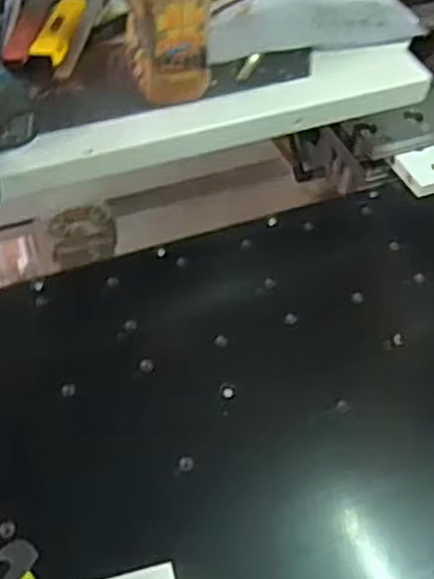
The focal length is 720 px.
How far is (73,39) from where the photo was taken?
662 mm

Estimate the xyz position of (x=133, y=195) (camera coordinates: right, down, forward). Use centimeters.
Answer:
(-13.0, -14.6, 110.1)

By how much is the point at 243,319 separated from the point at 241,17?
320mm

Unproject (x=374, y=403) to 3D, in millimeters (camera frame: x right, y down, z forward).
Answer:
(134, 96, 627)

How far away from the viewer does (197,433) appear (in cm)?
61.1

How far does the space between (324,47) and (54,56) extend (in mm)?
278

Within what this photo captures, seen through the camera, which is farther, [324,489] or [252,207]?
[252,207]

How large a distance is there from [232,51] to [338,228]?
0.215 meters

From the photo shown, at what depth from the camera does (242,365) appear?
2.118 ft

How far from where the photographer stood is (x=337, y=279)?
2.321 ft

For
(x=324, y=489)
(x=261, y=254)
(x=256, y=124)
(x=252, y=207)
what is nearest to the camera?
(x=324, y=489)

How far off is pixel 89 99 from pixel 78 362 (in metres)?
0.248

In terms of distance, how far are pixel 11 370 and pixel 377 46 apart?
18.95 inches

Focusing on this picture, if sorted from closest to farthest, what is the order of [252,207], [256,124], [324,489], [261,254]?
1. [324,489]
2. [256,124]
3. [261,254]
4. [252,207]

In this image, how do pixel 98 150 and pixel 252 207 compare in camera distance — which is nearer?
pixel 98 150

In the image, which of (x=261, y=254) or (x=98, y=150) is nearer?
(x=98, y=150)

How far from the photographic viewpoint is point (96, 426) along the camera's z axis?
607 millimetres

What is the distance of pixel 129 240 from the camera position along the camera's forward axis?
3.626ft

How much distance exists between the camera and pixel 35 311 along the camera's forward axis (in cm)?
66.7

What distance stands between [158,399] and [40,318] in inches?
5.34

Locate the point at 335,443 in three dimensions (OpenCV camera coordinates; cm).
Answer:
(9.7, 12.6, 61.0)

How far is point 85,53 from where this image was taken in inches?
26.87

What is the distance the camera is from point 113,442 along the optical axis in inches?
23.69
